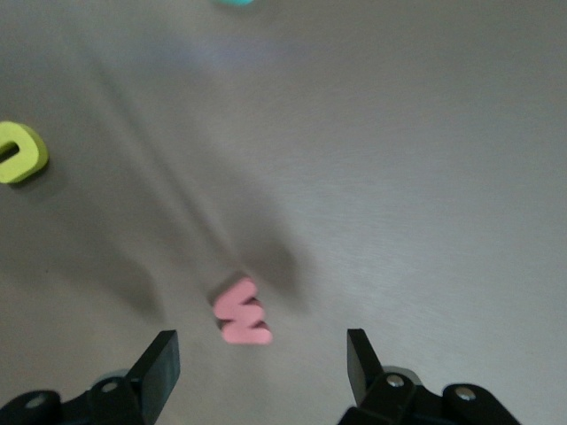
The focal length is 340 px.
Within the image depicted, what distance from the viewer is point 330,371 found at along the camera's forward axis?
0.193 metres

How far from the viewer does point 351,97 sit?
17.2 centimetres

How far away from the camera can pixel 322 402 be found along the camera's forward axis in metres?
0.196

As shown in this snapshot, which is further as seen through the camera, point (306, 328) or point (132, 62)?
point (306, 328)

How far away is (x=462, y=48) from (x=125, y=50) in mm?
167

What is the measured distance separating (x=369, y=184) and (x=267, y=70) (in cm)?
7.7

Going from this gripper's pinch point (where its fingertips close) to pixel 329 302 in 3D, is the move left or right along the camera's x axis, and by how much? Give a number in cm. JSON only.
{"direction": "right", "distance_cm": 3.4}

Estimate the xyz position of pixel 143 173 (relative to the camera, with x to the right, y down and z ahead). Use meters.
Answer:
(-0.068, -0.019, 0.165)

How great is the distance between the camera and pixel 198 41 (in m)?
0.159

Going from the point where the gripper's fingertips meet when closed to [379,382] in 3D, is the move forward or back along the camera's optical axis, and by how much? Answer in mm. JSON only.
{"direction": "back", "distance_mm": 56}

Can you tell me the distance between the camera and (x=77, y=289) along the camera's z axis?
0.554 ft

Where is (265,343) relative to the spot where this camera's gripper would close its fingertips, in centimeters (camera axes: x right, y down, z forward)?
(0.0, 0.9, 1.8)

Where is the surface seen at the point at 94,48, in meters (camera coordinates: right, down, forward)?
(-0.087, -0.075, 0.154)

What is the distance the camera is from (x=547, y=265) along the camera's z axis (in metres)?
0.202

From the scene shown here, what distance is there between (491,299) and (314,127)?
0.145 meters

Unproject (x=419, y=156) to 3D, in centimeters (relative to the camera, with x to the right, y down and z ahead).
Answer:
(7.1, -3.1, 18.2)

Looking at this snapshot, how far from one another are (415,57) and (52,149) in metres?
0.183

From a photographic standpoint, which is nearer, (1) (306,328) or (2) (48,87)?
(2) (48,87)

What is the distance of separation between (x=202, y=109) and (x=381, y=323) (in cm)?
14.9

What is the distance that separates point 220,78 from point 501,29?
14.9cm

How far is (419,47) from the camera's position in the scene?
0.568 ft

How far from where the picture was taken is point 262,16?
0.529ft

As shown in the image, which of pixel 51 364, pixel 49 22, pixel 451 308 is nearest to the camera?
pixel 49 22

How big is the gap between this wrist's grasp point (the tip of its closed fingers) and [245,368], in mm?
36

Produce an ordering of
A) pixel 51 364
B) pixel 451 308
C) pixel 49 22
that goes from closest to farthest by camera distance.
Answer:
pixel 49 22 < pixel 51 364 < pixel 451 308

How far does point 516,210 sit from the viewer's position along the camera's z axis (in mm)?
194
